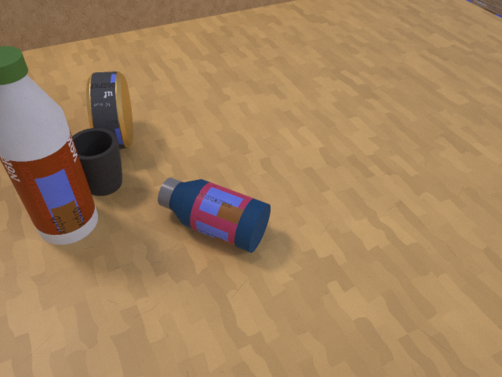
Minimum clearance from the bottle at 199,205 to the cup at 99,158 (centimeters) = 6 cm
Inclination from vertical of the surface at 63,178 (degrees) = 0 degrees
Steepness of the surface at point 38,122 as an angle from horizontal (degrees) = 67 degrees
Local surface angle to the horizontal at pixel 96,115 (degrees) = 60 degrees
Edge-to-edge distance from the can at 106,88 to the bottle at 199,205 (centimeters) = 8 cm
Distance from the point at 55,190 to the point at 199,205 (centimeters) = 12 cm
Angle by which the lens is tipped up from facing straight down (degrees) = 44 degrees
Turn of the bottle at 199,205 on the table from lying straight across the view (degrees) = 25 degrees
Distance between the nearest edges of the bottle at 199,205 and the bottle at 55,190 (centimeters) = 6 cm
